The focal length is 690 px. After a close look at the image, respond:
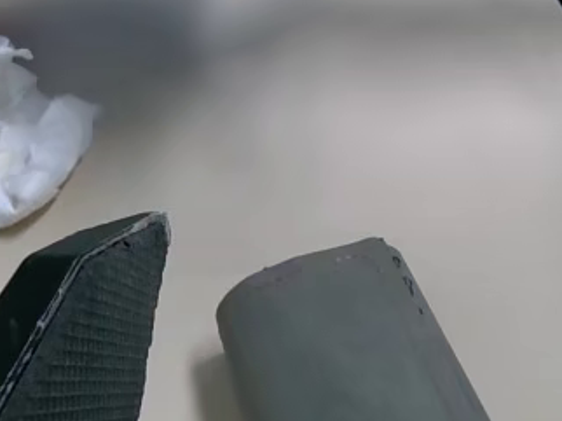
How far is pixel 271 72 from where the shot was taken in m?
0.319

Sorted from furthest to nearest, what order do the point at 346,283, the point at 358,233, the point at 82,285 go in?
the point at 358,233
the point at 346,283
the point at 82,285

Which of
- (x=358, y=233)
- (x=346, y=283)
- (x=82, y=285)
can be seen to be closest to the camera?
(x=82, y=285)

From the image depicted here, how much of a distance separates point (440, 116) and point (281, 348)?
0.143 metres

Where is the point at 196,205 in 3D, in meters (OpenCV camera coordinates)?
(-0.032, -0.002, 0.267)

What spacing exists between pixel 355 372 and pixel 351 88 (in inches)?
6.34

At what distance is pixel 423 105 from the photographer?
0.290 metres

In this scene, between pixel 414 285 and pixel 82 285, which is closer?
pixel 82 285

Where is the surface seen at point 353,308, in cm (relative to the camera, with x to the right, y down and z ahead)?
(2.0, 2.6, 18.7)

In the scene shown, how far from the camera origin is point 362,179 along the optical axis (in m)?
0.265

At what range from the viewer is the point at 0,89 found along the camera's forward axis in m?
0.295

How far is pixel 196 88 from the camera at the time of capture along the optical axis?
31.9cm

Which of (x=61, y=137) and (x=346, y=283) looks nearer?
(x=346, y=283)

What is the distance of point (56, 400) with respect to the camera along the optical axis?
69mm

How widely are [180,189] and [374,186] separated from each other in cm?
7.5

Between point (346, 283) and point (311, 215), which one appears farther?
point (311, 215)

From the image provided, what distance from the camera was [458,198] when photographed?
25.1 centimetres

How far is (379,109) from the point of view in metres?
0.292

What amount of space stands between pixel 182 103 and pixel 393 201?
112 mm

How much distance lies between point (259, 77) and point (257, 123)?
33 mm

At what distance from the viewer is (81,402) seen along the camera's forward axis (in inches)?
2.89

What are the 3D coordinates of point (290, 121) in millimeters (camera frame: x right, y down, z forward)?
(4, -38, 293)

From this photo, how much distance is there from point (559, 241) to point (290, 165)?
0.106 meters
